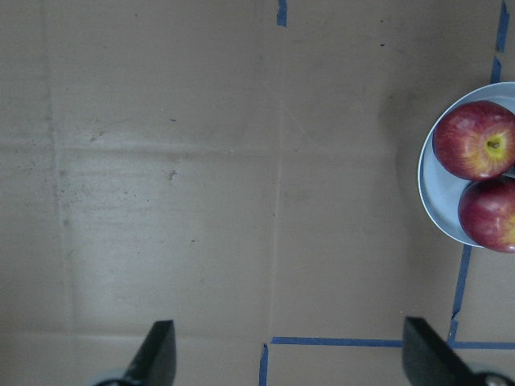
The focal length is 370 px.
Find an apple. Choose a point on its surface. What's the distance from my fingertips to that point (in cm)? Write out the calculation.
Where the fingertips would meet: pixel (287, 328), depth ≈ 16.0 cm
Apple: pixel (475, 136), depth ≈ 35.1 cm
Forward = object depth − fingertip depth = 35.1 − 16.0 = 19.1 cm
Right of the fingertips ≈ 19.2 cm
Down from the fingertips ≈ -11.2 cm
Straight-line distance = √(forward² + right² + down²) = √(19.1² + 19.2² + (-11.2)²) = 29.3 cm
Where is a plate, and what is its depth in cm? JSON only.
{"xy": [440, 189], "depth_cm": 42.6}
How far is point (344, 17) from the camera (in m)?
0.390
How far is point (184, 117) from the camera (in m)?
0.411
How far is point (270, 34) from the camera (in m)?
0.393
